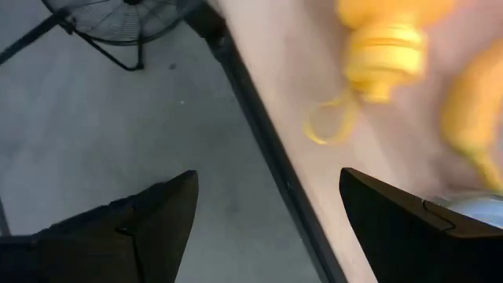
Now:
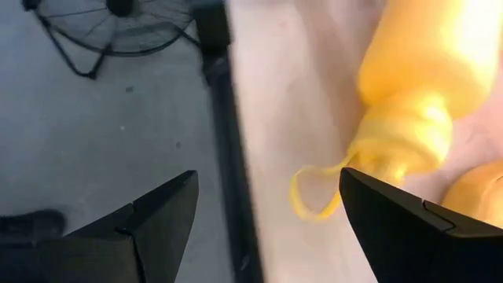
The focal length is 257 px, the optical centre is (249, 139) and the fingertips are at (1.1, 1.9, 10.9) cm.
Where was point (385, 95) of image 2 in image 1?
[365, 19]
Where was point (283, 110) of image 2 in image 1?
[285, 60]
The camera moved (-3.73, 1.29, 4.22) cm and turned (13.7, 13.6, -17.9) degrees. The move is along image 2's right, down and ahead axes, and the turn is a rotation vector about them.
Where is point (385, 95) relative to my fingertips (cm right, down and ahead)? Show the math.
Match in image 1: (365, 19)
Lens distortion: small
With the camera's turn undone = (365, 19) rotated by (-13.7, -13.6, 17.9) degrees = (311, 119)
Parallax in x = 311 - 385 = -74 px
Pixels from centre = 311 - 249 = 62 px
Depth = (focal length × move right - pixels from centre × move ahead) / parallax = (257 × (-3.73) - 62 × 4.22) / (-74) = (-958.61 - 261.64) / (-74) = -1220.25 / (-74) = 16.5 cm
Right of the camera = (x - centre x) × depth / focal length = (385 - 249) × 16.5 / 257 = 8.7 cm
Down from the camera = (y - centre y) × depth / focal length = (95 - 139) × 16.5 / 257 = -2.8 cm
Offset = (right, down, depth) - fingertips = (8.7, -2.8, 16.5) - (1.1, 1.9, 10.9) = (7.6, -4.7, 5.6) cm
Between the fingers? no
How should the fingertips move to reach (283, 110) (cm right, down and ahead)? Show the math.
Match in image 1: (285, 60)
Lens distortion: small
With the camera's turn undone = (285, 60) rotated by (-13.7, -13.6, 17.9) degrees = (236, 128)
Parallax in x = 236 - 283 = -47 px
Pixels from centre = 236 - 249 = -13 px
Depth = (focal length × move right - pixels from centre × move ahead) / parallax = (257 × (-3.73) - (-13) × 4.22) / (-47) = (-958.61 - (-54.86)) / (-47) = -903.75 / (-47) = 19.2 cm
Right of the camera = (x - centre x) × depth / focal length = (283 - 249) × 19.2 / 257 = 2.5 cm
Down from the camera = (y - centre y) × depth / focal length = (110 - 139) × 19.2 / 257 = -2.2 cm
Offset = (right, down, depth) - fingertips = (2.5, -2.2, 19.2) - (1.1, 1.9, 10.9) = (1.4, -4.1, 8.3) cm
Between the fingers? no
